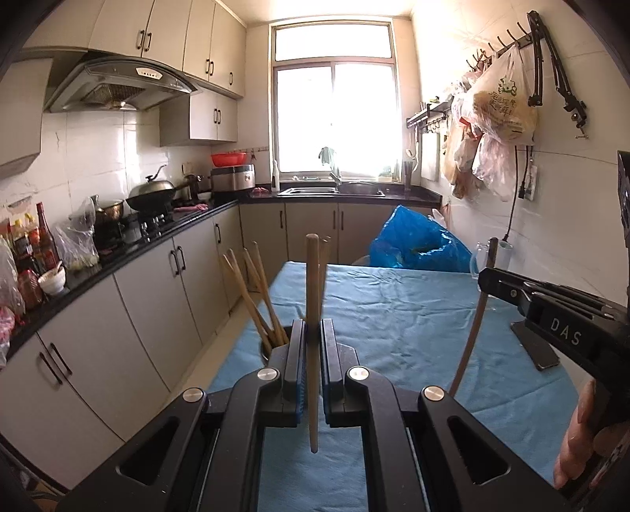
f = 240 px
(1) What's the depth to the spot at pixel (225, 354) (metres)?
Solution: It's roughly 1.320 m from the lens.
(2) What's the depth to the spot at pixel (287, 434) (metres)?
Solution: It's roughly 0.263 m from the lens.
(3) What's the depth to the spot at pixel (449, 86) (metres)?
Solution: It's roughly 0.774 m from the lens.
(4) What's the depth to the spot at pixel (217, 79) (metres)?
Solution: It's roughly 1.321 m from the lens.
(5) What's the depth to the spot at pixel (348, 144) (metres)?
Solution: It's roughly 1.982 m from the lens.
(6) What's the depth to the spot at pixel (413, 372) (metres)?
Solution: It's roughly 0.359 m from the lens.
